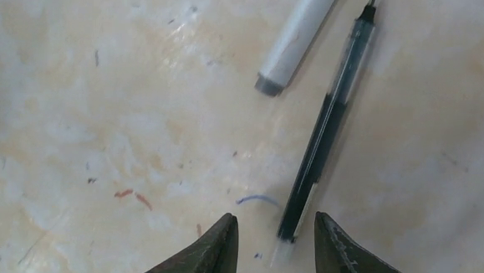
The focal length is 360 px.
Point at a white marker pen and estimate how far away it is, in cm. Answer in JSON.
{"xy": [302, 21], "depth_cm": 14.0}
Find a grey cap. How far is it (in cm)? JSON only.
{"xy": [267, 87], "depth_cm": 15.0}
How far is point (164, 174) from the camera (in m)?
0.176
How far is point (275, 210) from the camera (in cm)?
16.6
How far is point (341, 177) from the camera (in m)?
0.156
